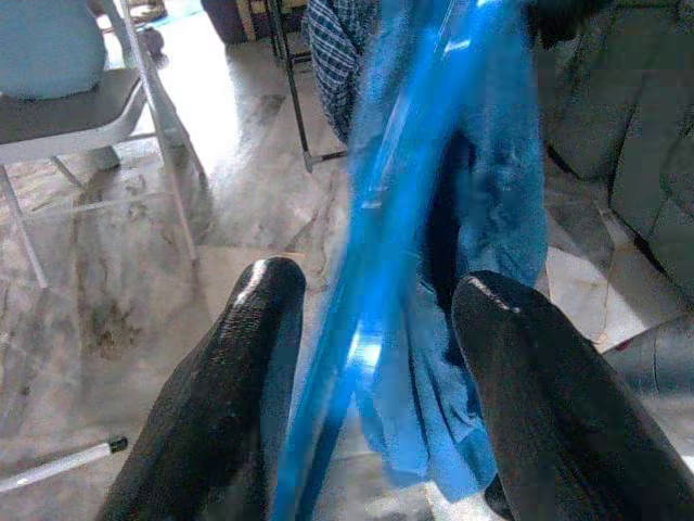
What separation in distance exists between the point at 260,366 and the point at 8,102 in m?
1.220

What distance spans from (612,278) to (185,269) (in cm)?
103.2

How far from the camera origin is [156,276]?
1.069 metres

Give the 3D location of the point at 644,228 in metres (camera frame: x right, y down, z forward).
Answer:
(0.718, -0.080, 1.057)

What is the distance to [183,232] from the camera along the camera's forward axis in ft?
3.813

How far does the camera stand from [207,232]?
46.41 inches

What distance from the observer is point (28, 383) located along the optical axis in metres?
0.904

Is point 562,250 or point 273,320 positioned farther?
point 562,250

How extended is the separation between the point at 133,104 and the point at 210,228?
36.6 centimetres

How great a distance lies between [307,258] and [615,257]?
2.508 feet

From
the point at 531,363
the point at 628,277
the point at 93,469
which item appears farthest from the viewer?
the point at 628,277

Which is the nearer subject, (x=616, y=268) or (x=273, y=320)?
(x=273, y=320)

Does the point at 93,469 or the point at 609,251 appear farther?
the point at 609,251

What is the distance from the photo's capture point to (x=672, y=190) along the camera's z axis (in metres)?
0.929

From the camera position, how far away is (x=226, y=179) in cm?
133.1

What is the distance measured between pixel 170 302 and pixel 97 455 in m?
0.347

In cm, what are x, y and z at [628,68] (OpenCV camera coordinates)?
(60.2, -41.7, 93.7)

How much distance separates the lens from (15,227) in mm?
1196

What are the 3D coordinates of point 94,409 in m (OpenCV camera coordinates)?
(-0.511, 0.296, 0.864)

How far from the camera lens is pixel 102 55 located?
97.7 centimetres

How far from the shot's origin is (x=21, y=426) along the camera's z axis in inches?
33.55

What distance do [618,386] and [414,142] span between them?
7.0 cm

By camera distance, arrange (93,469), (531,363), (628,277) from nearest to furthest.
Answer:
(531,363), (93,469), (628,277)
